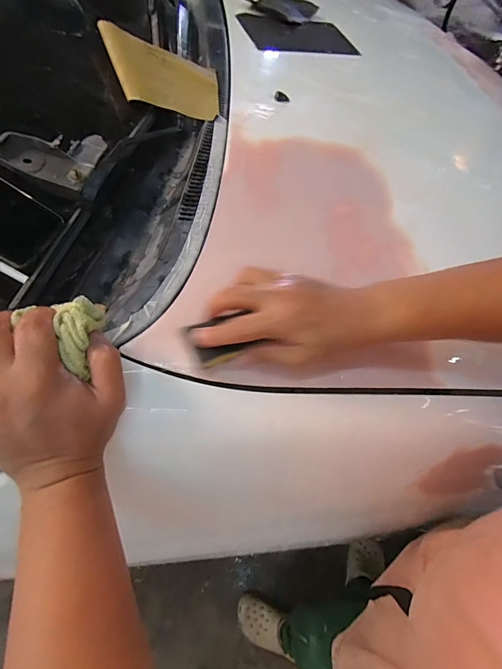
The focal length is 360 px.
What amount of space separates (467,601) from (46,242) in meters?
0.507

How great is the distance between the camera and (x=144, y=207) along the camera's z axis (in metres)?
0.461

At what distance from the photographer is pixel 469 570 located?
0.322 m

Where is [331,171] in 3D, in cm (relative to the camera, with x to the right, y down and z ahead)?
(11.6, -23.4, 51.6)

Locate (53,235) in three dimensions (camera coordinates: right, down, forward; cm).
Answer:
(-20.6, -10.3, 37.4)

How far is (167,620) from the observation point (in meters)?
1.111

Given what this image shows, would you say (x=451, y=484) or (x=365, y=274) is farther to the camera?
(x=451, y=484)

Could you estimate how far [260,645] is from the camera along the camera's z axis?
1.100 metres

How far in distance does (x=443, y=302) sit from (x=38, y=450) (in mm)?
357

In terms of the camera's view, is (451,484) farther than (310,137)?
No

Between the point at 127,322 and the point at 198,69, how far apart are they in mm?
476

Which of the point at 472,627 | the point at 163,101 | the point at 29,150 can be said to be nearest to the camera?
the point at 472,627

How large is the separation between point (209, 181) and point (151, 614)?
4.153ft

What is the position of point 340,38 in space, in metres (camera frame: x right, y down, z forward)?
(0.189, -0.627, 0.761)

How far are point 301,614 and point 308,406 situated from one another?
604 millimetres

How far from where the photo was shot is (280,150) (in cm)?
51.6

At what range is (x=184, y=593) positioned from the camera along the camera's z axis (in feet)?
3.867

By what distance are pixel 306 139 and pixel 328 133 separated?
0.046m

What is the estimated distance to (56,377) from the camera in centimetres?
25.1

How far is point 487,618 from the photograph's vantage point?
265 mm

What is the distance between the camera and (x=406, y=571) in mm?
526

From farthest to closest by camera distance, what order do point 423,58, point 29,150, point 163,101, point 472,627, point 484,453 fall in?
point 423,58
point 163,101
point 484,453
point 29,150
point 472,627

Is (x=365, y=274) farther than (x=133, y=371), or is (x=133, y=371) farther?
(x=365, y=274)
